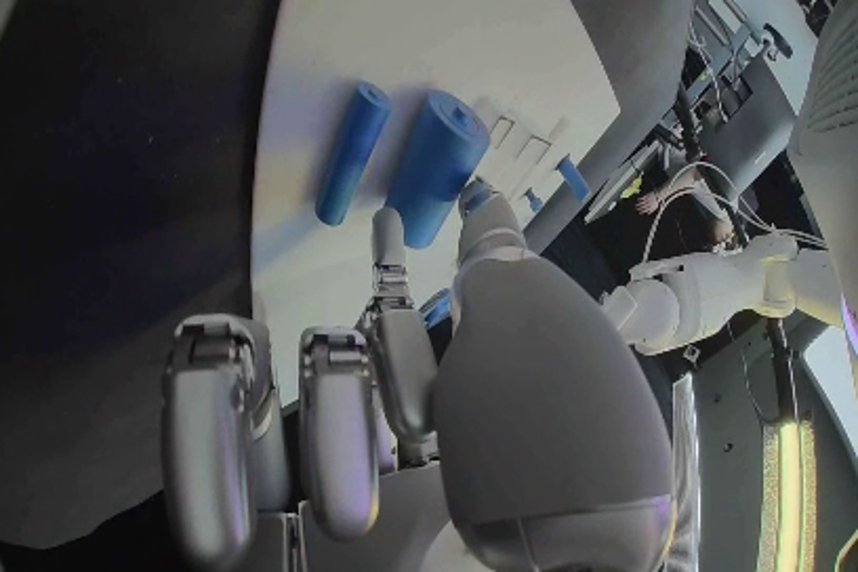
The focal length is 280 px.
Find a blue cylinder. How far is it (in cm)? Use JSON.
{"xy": [366, 112], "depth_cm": 8.5}
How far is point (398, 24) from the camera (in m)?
0.079
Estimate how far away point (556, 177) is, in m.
0.306
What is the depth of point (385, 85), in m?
0.096
